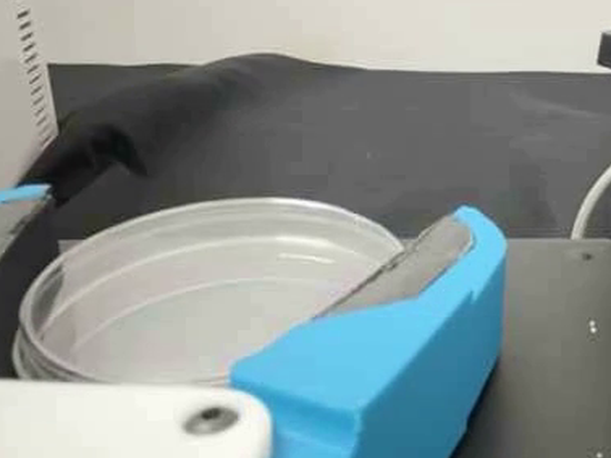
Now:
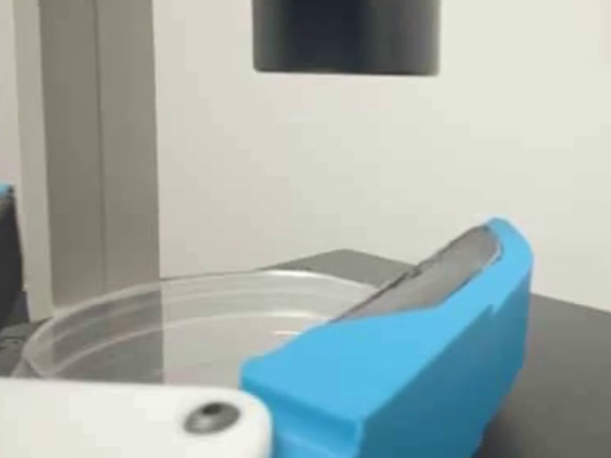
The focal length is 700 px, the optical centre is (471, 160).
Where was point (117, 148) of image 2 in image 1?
out of view
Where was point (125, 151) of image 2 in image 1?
out of view
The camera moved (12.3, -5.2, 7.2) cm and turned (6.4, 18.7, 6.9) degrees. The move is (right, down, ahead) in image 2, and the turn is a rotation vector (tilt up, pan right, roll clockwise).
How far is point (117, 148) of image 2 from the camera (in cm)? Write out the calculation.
Match in image 1: out of view, so can't triangulate
Estimated depth ≈ 26.2 cm
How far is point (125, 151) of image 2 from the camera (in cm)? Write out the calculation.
Match in image 1: out of view, so can't triangulate
Estimated depth ≈ 26.4 cm
